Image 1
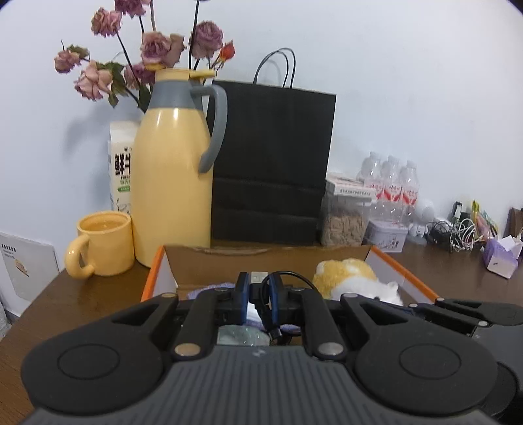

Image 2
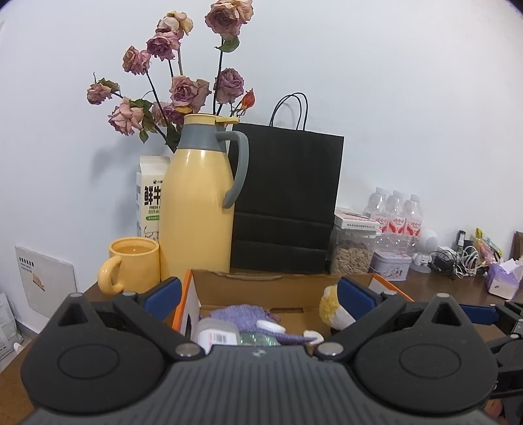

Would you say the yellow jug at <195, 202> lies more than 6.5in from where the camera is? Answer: Yep.
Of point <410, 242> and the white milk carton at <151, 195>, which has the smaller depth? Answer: The white milk carton at <151, 195>, by the look of it.
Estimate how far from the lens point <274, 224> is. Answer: 21.4in from the camera.
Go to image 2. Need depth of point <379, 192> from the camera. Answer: 24.4in.
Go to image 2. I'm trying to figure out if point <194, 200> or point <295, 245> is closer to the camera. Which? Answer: Looks like point <194, 200>.
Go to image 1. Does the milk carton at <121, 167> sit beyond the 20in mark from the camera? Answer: Nope.
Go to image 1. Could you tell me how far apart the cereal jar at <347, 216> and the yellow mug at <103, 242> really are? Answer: About 18.2in, straight-line.
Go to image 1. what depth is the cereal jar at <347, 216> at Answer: Approximately 19.8in.
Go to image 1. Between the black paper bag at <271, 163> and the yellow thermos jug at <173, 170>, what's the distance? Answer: Close to 8.4in.
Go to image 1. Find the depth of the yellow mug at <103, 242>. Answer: 12.0in, roughly.
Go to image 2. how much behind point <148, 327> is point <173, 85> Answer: Roughly 12.5in farther from the camera.
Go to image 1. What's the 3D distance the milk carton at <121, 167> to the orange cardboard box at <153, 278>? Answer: Best guess: 10.4in.
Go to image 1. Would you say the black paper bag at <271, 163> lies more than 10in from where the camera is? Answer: Yep.
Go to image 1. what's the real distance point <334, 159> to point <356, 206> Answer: Around 6.3in.
